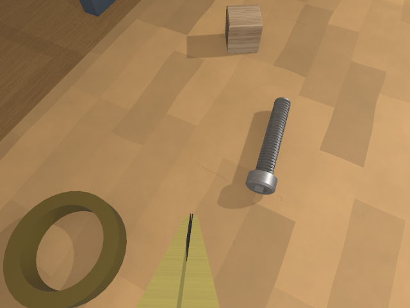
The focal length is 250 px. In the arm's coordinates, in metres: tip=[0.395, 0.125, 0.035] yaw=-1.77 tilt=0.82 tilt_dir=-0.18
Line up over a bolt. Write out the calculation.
Bolt: pixel (269, 150)
Going straight down, the gripper lands at: (199, 245)
Error right in the image ≈ 0.074 m
Error up in the image ≈ 0.095 m
Image right, in the arm's axes = (cos(yaw), sin(yaw)) = (cos(-1.77), sin(-1.77)) = (-0.198, -0.980)
Image up, in the arm's axes = (-sin(yaw), cos(yaw)) = (0.980, -0.198)
Move = error right × image right + error up × image up = 0.074 × (-0.198, -0.980) + 0.095 × (0.980, -0.198) = (0.078, -0.091) m
Target = tip + move = (0.395, 0.125) + (0.078, -0.091) = (0.473, 0.034) m
Length of the move = √(0.078² + (-0.091)²) = 0.120 m
Lined up already (within 0.02 m)? 0.120 ≥ 0.02, so no
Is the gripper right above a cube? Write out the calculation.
Cube: pixel (243, 28)
Going straight down, the gripper lands at: (199, 245)
Error right in the image ≈ 0.049 m
Error up in the image ≈ 0.271 m
Image right, in the arm's axes = (cos(yaw), sin(yaw)) = (cos(-1.77), sin(-1.77)) = (-0.198, -0.980)
Image up, in the arm's axes = (-sin(yaw), cos(yaw)) = (0.980, -0.198)
Move = error right × image right + error up × image up = 0.049 × (-0.198, -0.980) + 0.271 × (0.980, -0.198) = (0.256, -0.102) m
Target = tip + move = (0.395, 0.125) + (0.256, -0.102) = (0.651, 0.023) m
Length of the move = √(0.256² + (-0.102)²) = 0.276 m
Lined up (within 0.02 m)? 0.276 ≥ 0.02, so no
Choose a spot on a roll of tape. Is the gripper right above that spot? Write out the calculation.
Roll of tape: pixel (31, 236)
Going straight down, the gripper lands at: (199, 245)
Error right in the image ≈ -0.163 m
Error up in the image ≈ 0.001 m
Image right, in the arm's axes = (cos(yaw), sin(yaw)) = (cos(-1.77), sin(-1.77)) = (-0.198, -0.980)
Image up, in the arm's axes = (-sin(yaw), cos(yaw)) = (0.980, -0.198)
Move = error right × image right + error up × image up = -0.163 × (-0.198, -0.980) + 0.001 × (0.980, -0.198) = (0.033, 0.160) m
Target = tip + move = (0.395, 0.125) + (0.033, 0.160) = (0.428, 0.285) m
Length of the move = √(0.033² + 0.160²) = 0.163 m
Lined up (within 0.02 m)? 0.163 ≥ 0.02, so no
